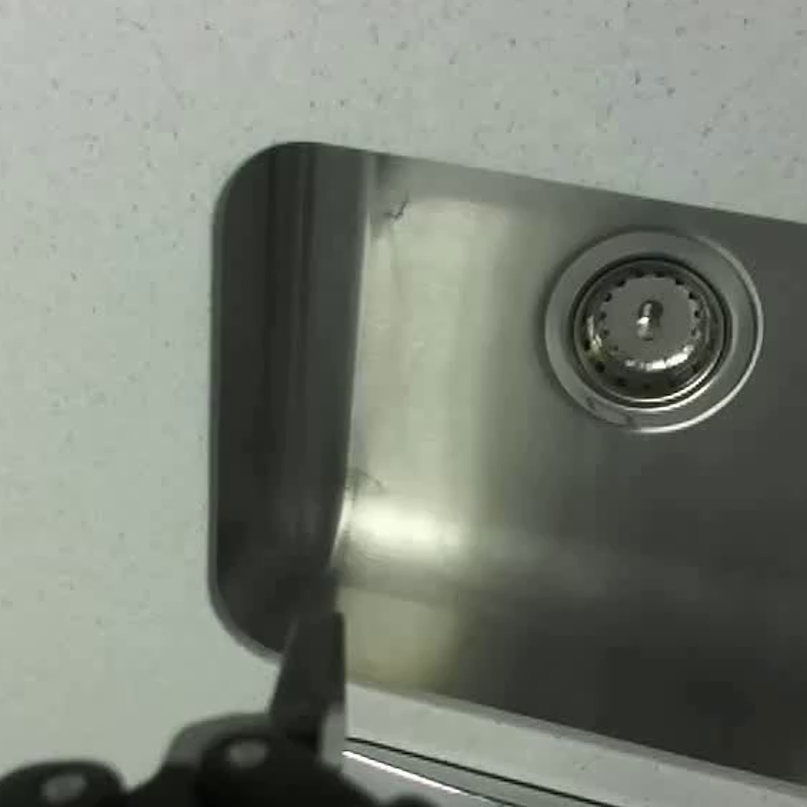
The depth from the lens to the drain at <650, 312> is 580 mm.
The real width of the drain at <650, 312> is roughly 114 mm.
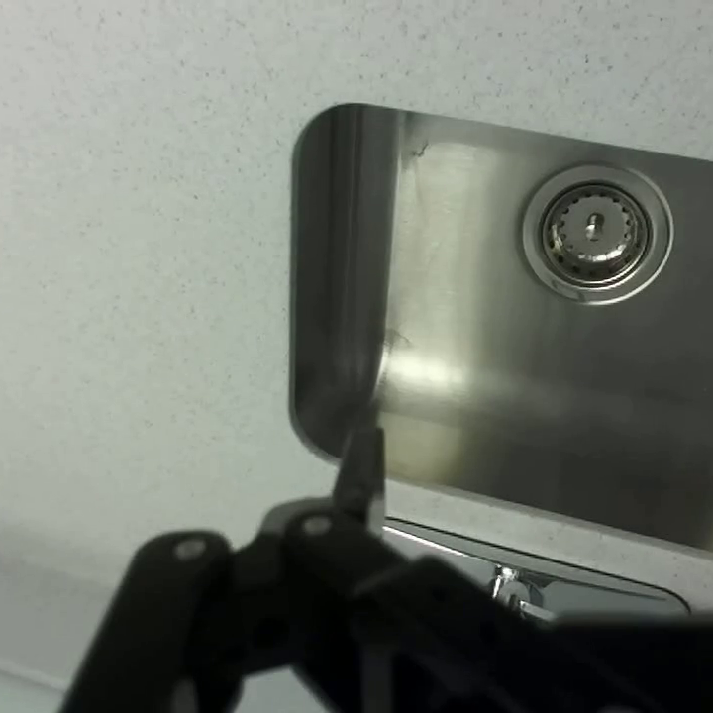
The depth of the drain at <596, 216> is 579 mm.
